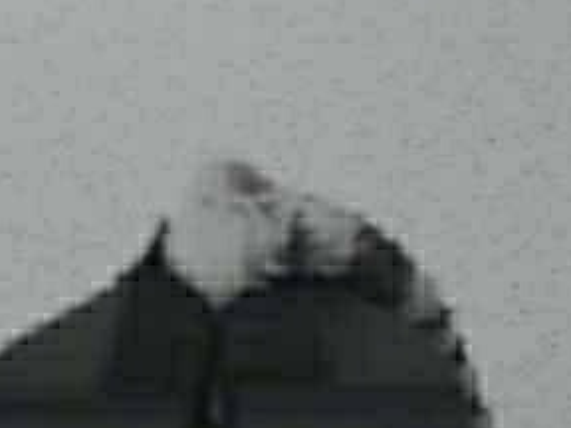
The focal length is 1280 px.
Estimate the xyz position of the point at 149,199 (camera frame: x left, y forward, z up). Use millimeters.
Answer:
(52, 482, 6)

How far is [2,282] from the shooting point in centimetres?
47.1

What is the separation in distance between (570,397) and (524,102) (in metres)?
0.135

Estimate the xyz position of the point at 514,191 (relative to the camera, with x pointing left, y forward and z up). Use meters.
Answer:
(-0.076, 0.426, 0.008)

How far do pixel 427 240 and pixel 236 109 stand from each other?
0.392ft

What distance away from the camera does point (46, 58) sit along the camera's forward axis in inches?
22.90

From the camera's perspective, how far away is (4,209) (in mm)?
505

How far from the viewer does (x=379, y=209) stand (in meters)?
0.440

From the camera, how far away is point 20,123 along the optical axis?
54.6 centimetres

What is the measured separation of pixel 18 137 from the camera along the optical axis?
54.0 cm

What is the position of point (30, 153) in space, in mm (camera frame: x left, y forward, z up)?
(106, 528, 25)

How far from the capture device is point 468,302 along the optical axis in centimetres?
39.6

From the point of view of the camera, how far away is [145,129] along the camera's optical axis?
51.6 centimetres

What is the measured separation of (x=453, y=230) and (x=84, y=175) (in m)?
0.160

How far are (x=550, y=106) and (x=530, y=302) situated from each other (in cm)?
9.3

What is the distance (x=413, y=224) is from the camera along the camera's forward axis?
42.8cm
